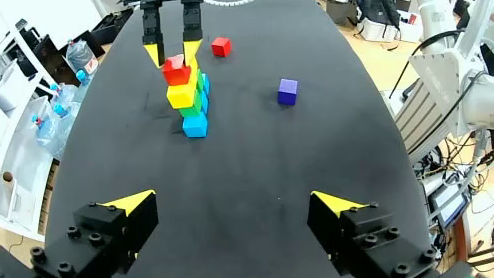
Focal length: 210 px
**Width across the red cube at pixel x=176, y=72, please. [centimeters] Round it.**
4 centimeters

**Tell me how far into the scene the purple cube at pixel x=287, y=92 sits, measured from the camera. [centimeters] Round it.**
33 centimeters

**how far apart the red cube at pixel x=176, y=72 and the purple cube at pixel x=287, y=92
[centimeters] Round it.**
18 centimeters

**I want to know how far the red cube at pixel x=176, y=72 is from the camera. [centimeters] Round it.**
27 centimeters

